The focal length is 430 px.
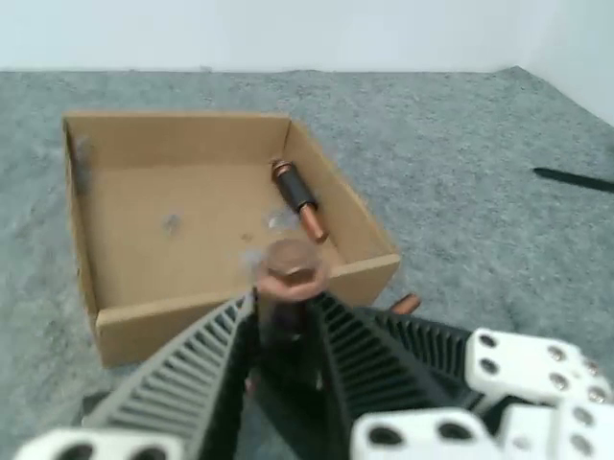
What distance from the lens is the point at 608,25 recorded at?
0.633 m

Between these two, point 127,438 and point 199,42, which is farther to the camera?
point 199,42

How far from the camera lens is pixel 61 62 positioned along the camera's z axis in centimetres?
43.6

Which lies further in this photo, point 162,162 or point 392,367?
point 162,162

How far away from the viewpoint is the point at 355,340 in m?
0.098

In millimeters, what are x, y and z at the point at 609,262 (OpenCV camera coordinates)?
(259, 23, 370)

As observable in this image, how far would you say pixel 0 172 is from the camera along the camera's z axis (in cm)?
30.0

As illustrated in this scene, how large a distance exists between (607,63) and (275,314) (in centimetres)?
75.2

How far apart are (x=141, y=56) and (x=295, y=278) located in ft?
1.449

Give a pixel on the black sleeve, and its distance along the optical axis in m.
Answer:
(283,360), 0.129 m

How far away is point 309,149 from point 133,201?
13.3 centimetres

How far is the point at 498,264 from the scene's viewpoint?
343 millimetres

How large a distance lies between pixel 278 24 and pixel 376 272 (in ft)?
1.253

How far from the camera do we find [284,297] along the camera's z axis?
0.376 feet

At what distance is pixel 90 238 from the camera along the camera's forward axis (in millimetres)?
274

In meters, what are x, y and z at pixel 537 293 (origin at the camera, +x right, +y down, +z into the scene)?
(0.177, 0.045, 0.332)

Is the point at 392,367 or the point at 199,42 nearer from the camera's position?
the point at 392,367

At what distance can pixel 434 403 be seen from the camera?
7.7 cm
